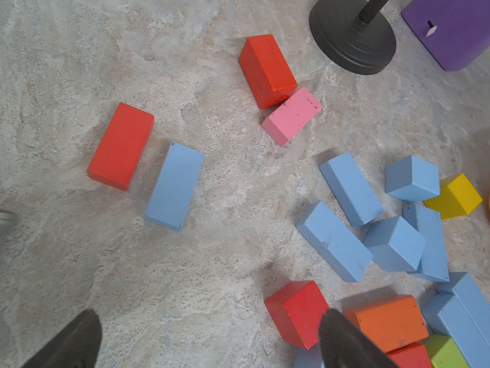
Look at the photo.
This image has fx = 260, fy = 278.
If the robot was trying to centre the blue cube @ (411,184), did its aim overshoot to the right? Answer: no
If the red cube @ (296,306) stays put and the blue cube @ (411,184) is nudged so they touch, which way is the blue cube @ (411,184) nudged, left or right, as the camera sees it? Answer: left
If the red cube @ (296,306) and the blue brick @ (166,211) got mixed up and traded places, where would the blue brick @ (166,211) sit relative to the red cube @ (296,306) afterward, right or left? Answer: right
